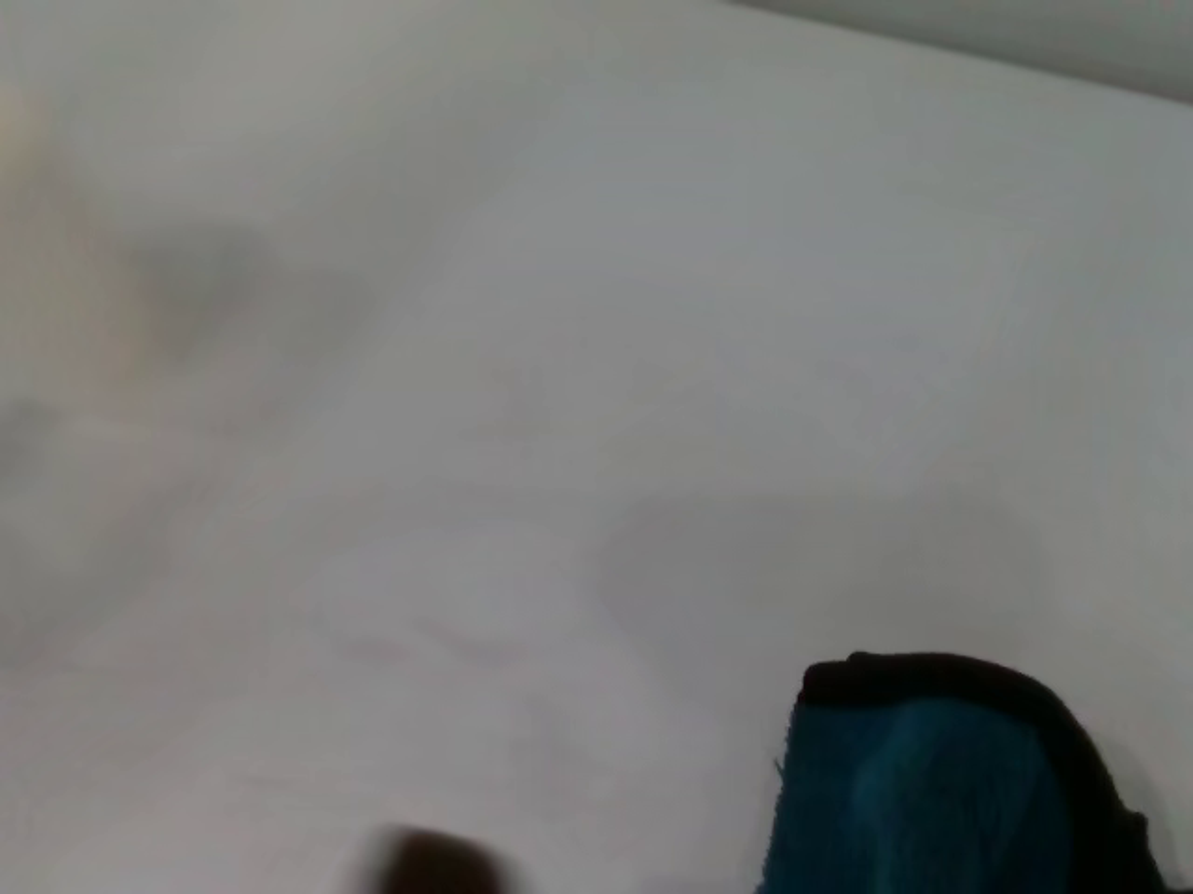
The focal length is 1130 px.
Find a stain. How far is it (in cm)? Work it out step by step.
Pixel: (470, 645)
Opposite edges: (413, 630), (516, 662)
Size in the image = sqrt((516 - 413)^2 + (662 - 630)^2) = 108 px
Real size: about 3.7 cm
Distance = focal length * real size / size in the image = 1130 * 3.7 / 108 = 38.7 cm
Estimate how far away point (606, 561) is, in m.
0.380
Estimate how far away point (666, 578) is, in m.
0.374
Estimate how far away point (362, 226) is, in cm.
46.7
